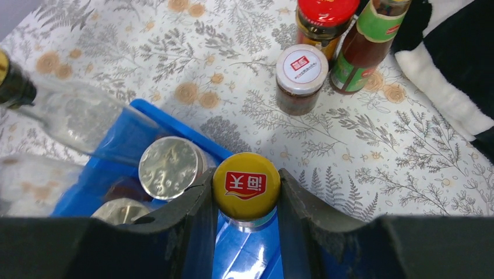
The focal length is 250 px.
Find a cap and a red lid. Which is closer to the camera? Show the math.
Cap: at (246, 177), depth ≈ 11.6 cm
Red lid: at (326, 13), depth ≈ 26.4 cm
Comparison: 11.6 < 26.4
Closer to the camera: cap
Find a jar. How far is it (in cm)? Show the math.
Position in the image: (302, 68)
Edge pixels: (276, 79), (325, 79)
Size in the image = 325 - 276 = 49 px
Actual size ≈ 5.6 cm
Distance from the camera = focal length · actual size / size in the image = 250 · 5.6 / 49 = 28.6 cm
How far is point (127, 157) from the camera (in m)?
0.256
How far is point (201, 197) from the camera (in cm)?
9.8
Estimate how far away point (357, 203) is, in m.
0.345
